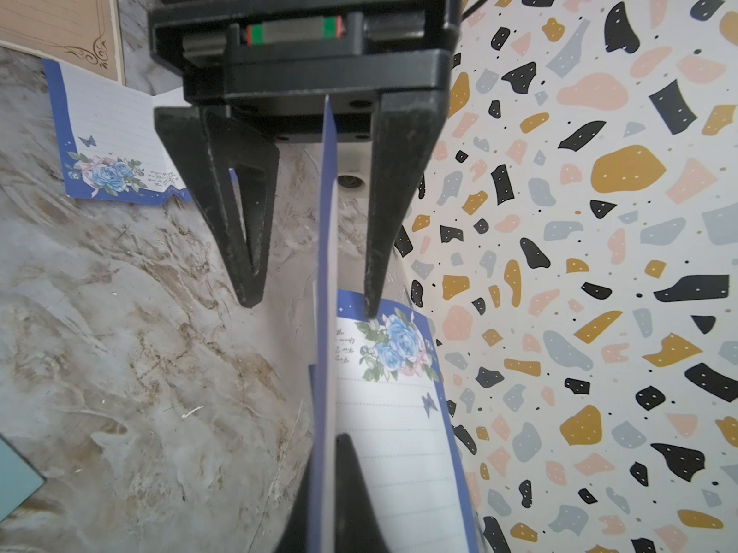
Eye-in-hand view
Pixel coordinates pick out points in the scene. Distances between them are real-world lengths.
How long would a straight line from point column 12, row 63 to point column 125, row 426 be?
About 28.4 centimetres
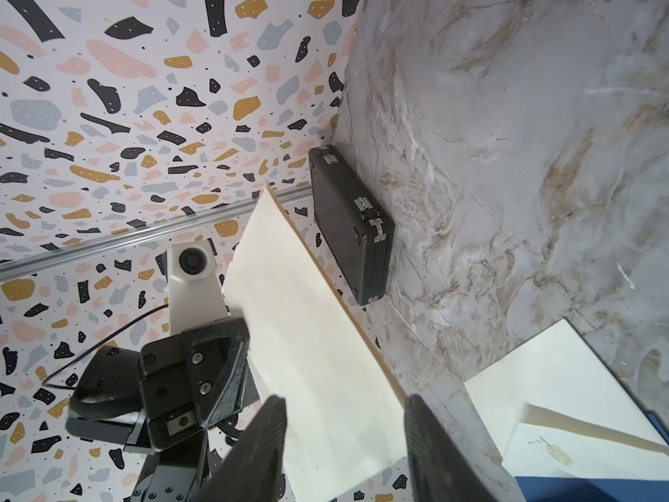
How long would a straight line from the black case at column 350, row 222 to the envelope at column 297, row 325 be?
About 37.9 centimetres
